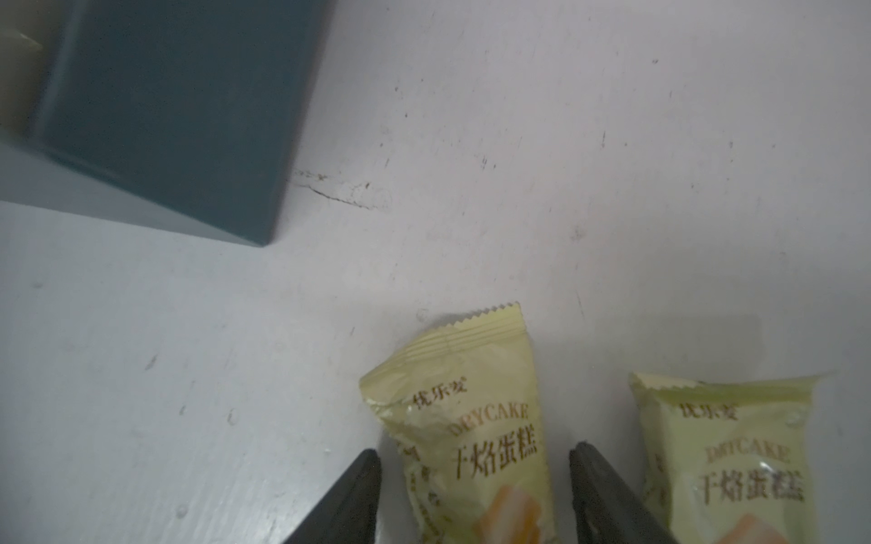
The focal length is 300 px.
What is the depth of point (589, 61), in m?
0.13
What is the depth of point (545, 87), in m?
0.13
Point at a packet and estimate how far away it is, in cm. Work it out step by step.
Pixel: (452, 395)
Endpoints: (402, 457), (541, 422)
Span in pixels = sqrt((541 - 402)**2 + (457 - 422)**2) = 143 px
True span ~ 3.9 cm
Distance = focal length * true span / span in pixels = 300 * 3.9 / 143 = 8.2 cm
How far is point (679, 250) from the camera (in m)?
0.11
